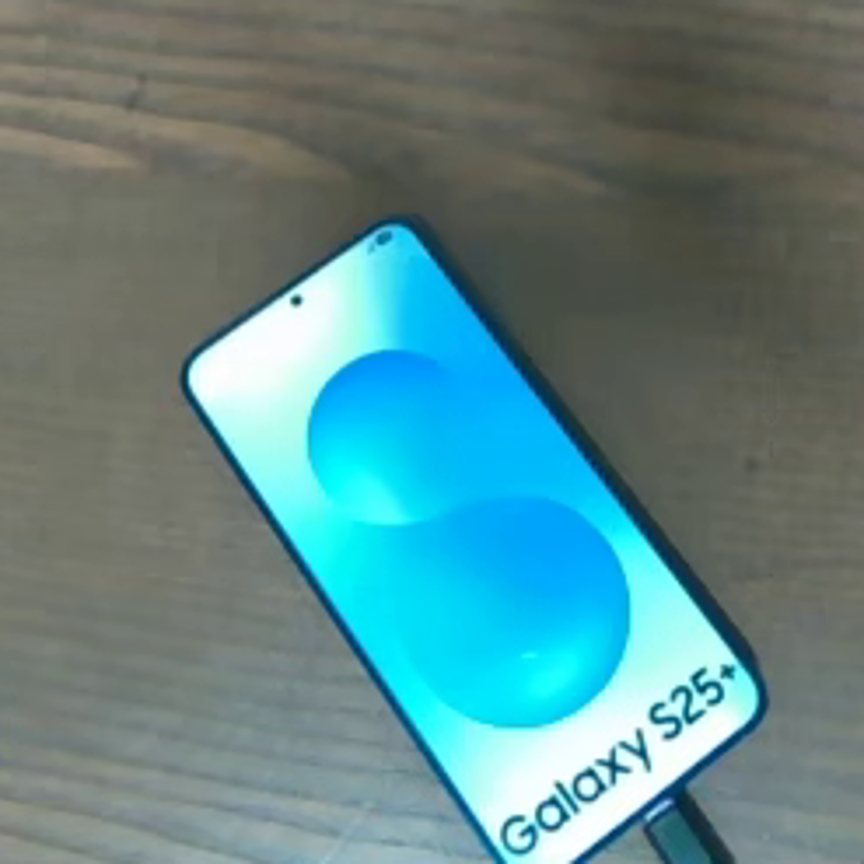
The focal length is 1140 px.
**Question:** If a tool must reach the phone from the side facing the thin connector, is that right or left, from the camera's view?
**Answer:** Right.

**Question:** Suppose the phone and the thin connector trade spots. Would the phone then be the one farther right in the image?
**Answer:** Yes.

